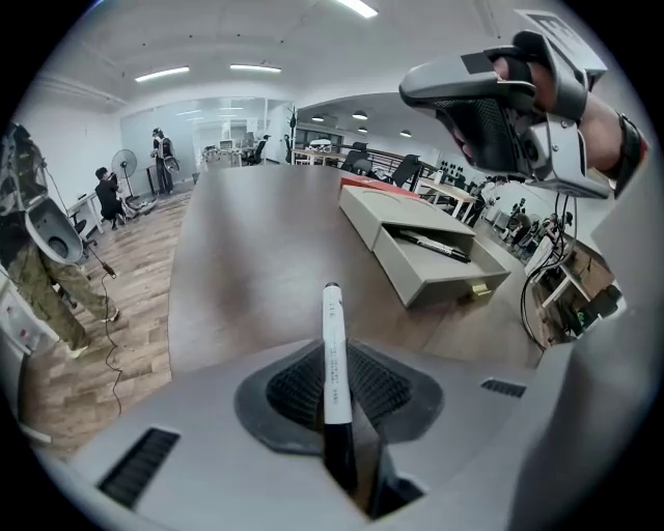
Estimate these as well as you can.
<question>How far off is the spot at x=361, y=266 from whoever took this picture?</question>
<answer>19.1cm</answer>
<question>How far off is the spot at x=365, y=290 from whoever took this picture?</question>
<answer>16.1cm</answer>
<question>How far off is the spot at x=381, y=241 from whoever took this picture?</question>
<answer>19.3cm</answer>
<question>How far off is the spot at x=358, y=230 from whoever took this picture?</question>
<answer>25.1cm</answer>
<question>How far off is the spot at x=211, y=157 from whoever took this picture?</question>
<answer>273.6cm</answer>
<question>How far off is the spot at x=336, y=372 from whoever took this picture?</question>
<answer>9.0cm</answer>
